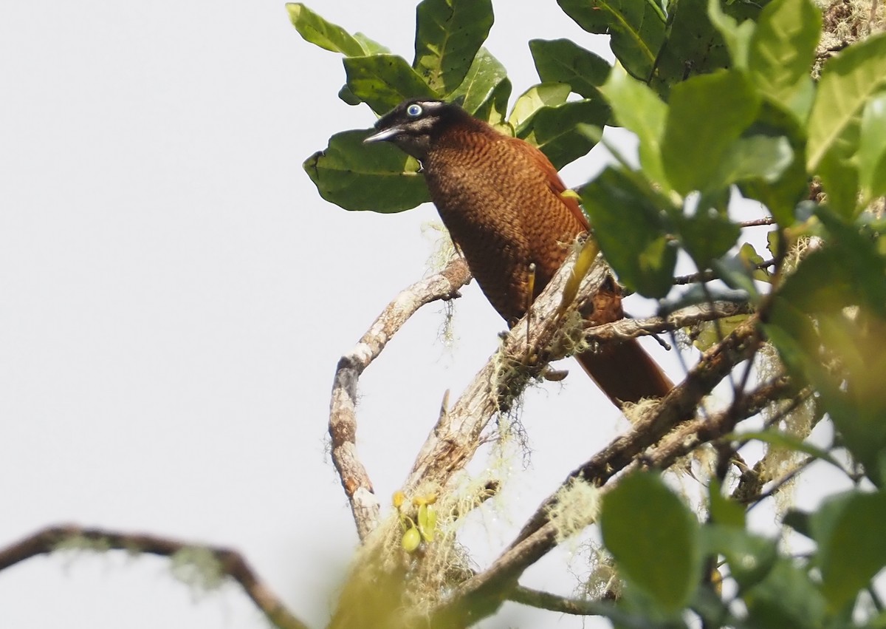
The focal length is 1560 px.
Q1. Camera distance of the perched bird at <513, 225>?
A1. Around 91.2 cm.

